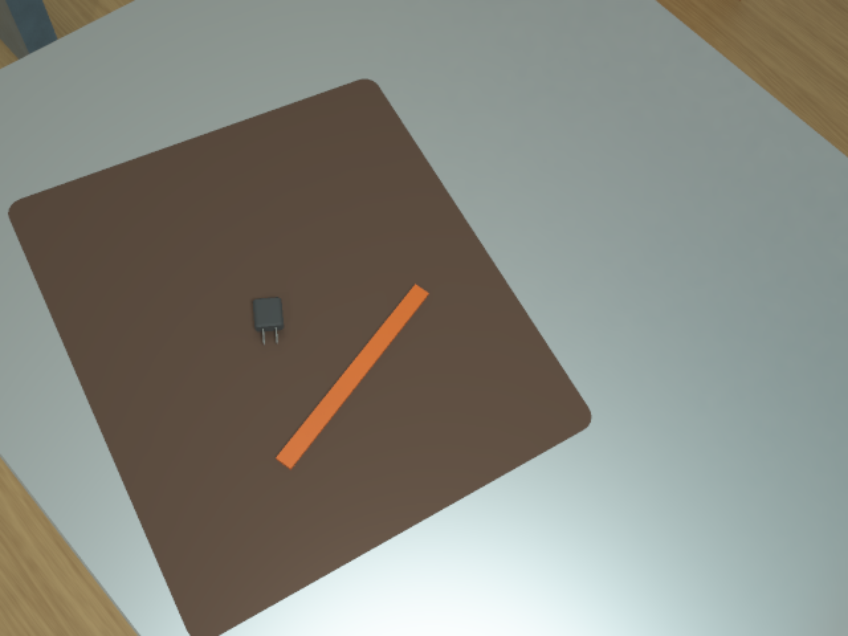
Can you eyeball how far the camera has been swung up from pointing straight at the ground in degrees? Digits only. 26
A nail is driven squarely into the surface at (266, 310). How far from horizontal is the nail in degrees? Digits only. 90
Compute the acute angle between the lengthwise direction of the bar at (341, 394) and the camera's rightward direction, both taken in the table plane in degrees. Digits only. 56
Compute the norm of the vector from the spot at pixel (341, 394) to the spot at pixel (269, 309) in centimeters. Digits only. 11
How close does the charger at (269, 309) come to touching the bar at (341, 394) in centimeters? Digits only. 7
